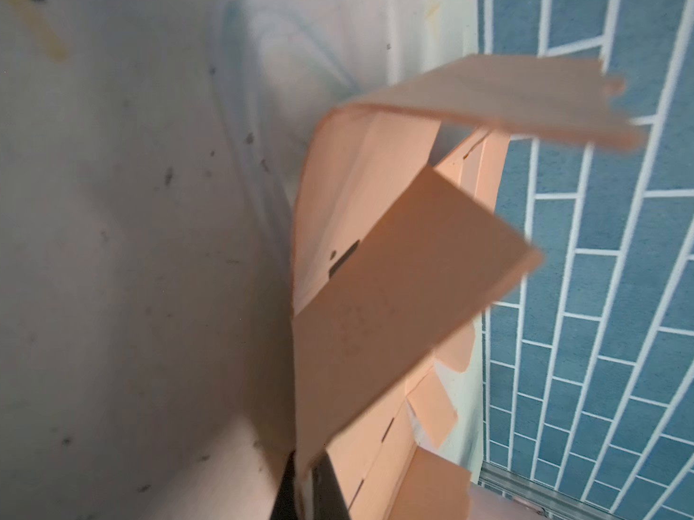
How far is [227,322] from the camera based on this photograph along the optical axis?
9.3 cm

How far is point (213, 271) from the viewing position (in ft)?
0.288

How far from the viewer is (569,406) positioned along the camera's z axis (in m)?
0.536

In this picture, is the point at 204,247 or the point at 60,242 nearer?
the point at 60,242

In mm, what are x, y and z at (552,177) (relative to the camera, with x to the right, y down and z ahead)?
(207, -77, 363)

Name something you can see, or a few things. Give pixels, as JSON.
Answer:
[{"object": "paper box", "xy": [380, 290]}]

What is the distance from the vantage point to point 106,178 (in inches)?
2.49

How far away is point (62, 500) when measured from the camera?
5.8 centimetres

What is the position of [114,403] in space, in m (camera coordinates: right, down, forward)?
(-0.054, 0.031, 0.066)

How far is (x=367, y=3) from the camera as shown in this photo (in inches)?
5.88

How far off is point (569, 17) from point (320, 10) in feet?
0.891

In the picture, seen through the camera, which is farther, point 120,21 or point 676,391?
point 676,391

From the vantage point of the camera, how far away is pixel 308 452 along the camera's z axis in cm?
7.5

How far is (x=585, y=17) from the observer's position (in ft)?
0.954

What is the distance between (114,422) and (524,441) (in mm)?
757

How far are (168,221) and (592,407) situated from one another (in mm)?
636

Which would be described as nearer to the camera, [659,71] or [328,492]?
[328,492]
